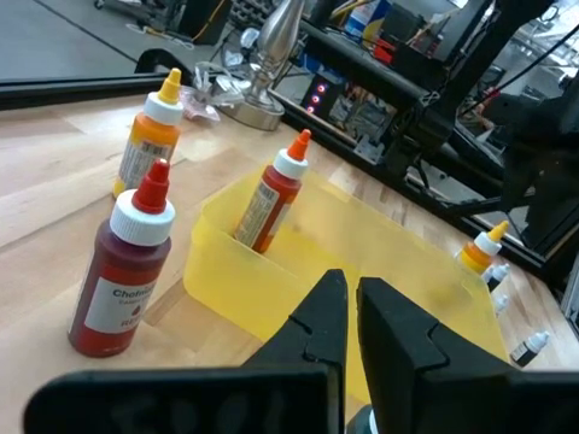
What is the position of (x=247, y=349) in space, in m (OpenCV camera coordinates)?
(-0.030, 0.096, 0.286)

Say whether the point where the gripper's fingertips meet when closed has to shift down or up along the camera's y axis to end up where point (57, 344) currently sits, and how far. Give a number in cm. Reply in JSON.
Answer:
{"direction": "down", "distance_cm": 5.3}

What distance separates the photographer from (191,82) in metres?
0.659

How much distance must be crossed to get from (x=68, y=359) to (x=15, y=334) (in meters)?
0.032

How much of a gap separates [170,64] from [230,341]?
0.532m

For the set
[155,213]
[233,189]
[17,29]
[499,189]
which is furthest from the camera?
[17,29]

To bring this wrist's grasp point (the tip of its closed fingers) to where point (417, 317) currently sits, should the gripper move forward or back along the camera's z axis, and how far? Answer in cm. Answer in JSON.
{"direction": "back", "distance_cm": 3.3}

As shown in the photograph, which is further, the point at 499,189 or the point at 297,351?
the point at 499,189

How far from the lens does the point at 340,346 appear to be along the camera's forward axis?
0.065 metres

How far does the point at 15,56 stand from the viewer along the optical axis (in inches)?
98.29

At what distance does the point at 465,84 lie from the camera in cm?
62.2

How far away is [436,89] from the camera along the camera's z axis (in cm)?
68.9

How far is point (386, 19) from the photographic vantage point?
4.852 feet

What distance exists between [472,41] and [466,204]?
0.310 metres

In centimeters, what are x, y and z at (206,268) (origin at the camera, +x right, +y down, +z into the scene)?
(-5.8, 3.7, 28.4)

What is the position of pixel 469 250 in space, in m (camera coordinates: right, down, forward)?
(0.214, 0.039, 0.447)

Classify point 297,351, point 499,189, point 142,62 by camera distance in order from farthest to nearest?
1. point 499,189
2. point 142,62
3. point 297,351

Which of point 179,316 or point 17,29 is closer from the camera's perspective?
point 179,316

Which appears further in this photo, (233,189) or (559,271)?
(559,271)

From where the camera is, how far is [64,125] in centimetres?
41.2

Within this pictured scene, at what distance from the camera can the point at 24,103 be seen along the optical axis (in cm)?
40.6

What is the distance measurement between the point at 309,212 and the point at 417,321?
371 millimetres

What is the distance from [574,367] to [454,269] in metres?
0.294

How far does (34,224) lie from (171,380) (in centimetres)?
31.3

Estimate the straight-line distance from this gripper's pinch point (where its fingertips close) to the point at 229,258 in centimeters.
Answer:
17.6

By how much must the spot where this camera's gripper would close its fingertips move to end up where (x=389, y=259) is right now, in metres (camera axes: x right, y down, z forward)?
(0.094, 0.028, 0.327)

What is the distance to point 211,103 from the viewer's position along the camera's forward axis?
640mm
